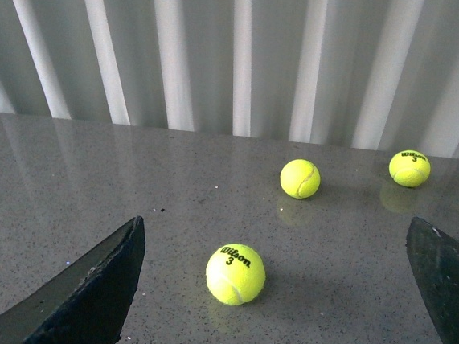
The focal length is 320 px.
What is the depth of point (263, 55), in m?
0.642
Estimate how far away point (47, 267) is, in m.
0.406
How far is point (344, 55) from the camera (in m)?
0.625
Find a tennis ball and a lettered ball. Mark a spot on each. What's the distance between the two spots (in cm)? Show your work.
Tennis ball: pixel (236, 272), depth ≈ 34.3 cm
Lettered ball: pixel (409, 165), depth ≈ 57.7 cm
Offset in the image plane ≈ 32.7 cm
Depth offset = 57.7 − 34.3 = 23.4 cm
Total distance = √(offset in the image plane² + depth offset²) = √(32.7² + 23.4²) = 40.2 cm
